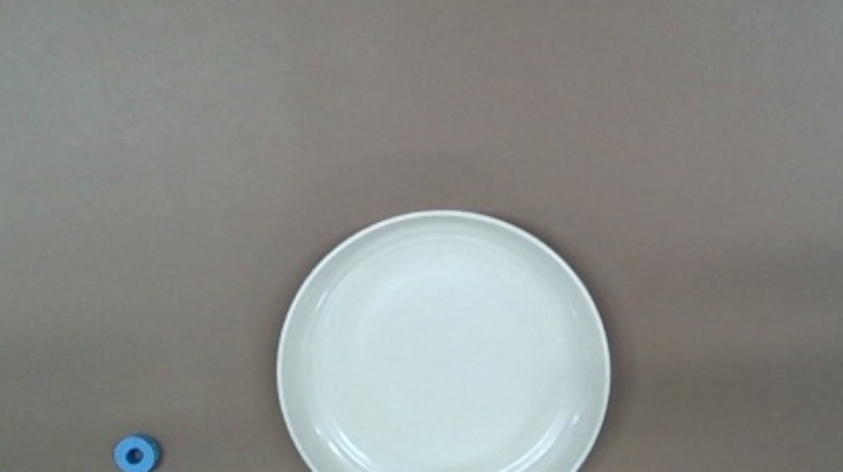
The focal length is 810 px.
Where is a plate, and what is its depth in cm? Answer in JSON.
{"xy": [448, 371], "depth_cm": 49.9}
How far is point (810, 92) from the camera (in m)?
0.486
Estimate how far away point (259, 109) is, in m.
0.487
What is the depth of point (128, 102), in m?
0.486
